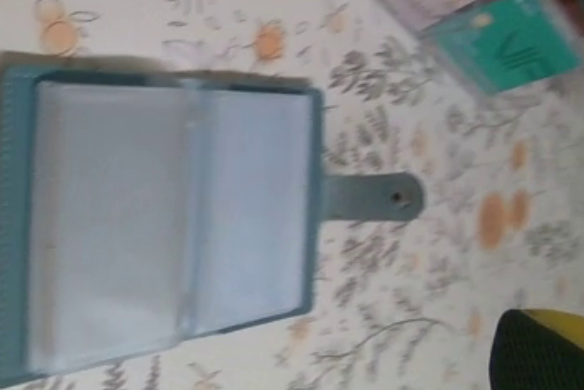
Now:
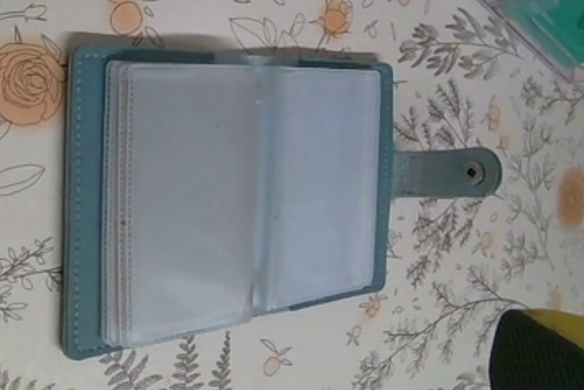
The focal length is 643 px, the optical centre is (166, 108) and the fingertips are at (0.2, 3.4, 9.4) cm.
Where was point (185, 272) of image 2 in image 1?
[113, 297]
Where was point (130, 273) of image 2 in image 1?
[56, 299]
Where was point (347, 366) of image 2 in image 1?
[276, 388]
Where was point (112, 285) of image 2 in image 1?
[38, 311]
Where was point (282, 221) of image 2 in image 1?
[212, 245]
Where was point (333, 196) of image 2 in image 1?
[263, 219]
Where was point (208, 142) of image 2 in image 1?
[139, 165]
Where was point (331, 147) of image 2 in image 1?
[262, 170]
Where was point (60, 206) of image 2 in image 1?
out of view
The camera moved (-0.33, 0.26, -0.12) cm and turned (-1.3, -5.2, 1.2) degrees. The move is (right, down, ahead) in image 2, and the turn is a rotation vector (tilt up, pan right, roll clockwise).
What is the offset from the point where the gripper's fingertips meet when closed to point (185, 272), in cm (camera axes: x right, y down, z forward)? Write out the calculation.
In image 1: (113, 297)
Lens distortion: small
Corrected for the turn = (113, 297) rotated by (1.3, 5.2, -1.2) degrees = (175, 281)
Shift in x = 175 − 185 = -10 px
Pixels from centre = 175 − 166 = 9 px
Depth = (focal length × move right − pixels from centre × move ahead) ÷ shift = (643 × (-0.33) − 9 × (-0.12)) ÷ (-10) = (-212.19 − (-1.08)) ÷ (-10) = -211.11 ÷ (-10) = 21.1 cm
Right of the camera = (x − centre x) × depth ÷ focal length = (185 − 166) × 21.1 ÷ 643 = 0.6 cm
Down from the camera = (y − centre y) × depth ÷ focal length = (272 − 108) × 21.1 ÷ 643 = 5.4 cm
From the fingertips = (right, down, depth) − fingertips = (0.6, 5.4, 21.1) − (0.2, 3.4, 9.4) = (0.4, 2.0, 11.7) cm
Between the fingers? no
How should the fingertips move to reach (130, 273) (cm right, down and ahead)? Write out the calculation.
In image 1: (56, 299)
Lens distortion: small
Corrected for the turn = (56, 299) rotated by (1.3, 5.2, -1.2) degrees = (120, 283)
Shift in x = 120 − 130 = -10 px
Pixels from centre = 120 − 166 = -46 px
Depth = (focal length × move right − pixels from centre × move ahead) ÷ shift = (643 × (-0.33) − (-46) × (-0.12)) ÷ (-10) = (-212.19 − 5.52) ÷ (-10) = -217.71 ÷ (-10) = 21.8 cm
Right of the camera = (x − centre x) × depth ÷ focal length = (130 − 166) × 21.8 ÷ 643 = -1.2 cm
Down from the camera = (y − centre y) × depth ÷ focal length = (273 − 108) × 21.8 ÷ 643 = 5.6 cm
From the fingertips = (right, down, depth) − fingertips = (-1.2, 5.6, 21.8) − (0.2, 3.4, 9.4) = (-1.4, 2.2, 12.4) cm
Between the fingers? no
